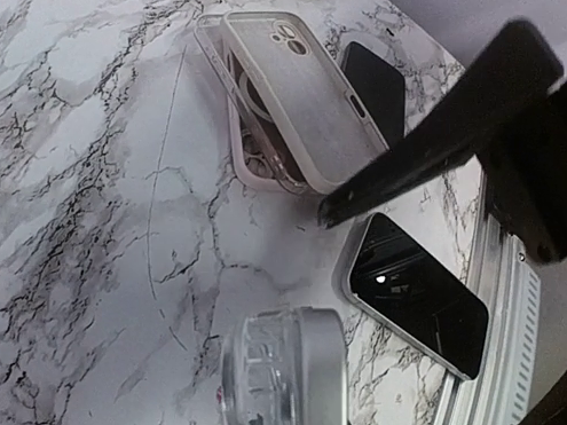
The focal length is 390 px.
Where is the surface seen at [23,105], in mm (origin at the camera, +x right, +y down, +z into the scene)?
(-157, -66, 193)

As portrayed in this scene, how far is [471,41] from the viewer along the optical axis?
528 millimetres

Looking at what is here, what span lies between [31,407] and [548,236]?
0.23 meters

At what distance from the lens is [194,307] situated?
0.639ft

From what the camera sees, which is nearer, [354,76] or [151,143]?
[151,143]

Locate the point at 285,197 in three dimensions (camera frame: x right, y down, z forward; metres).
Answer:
(0.001, -0.010, 0.251)

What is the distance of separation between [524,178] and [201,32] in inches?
9.85

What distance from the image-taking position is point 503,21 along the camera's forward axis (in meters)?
0.48

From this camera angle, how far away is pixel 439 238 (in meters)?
0.30

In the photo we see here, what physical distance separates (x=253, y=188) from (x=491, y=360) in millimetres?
248

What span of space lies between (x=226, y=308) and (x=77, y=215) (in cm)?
9.5

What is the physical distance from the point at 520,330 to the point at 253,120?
316 millimetres

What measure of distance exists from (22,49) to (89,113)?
0.08 meters

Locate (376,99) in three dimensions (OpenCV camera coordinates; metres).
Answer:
(0.082, -0.102, 0.331)

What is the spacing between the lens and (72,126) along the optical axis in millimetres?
203

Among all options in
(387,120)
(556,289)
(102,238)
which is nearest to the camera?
(102,238)

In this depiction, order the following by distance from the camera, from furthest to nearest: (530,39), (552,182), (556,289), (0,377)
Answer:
1. (556,289)
2. (0,377)
3. (552,182)
4. (530,39)

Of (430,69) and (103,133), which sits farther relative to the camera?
(430,69)

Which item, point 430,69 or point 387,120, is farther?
point 430,69

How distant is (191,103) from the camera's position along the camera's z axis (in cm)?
24.8

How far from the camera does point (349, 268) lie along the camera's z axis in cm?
23.9

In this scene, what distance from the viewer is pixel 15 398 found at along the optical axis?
0.14m

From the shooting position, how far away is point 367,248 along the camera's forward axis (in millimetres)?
250
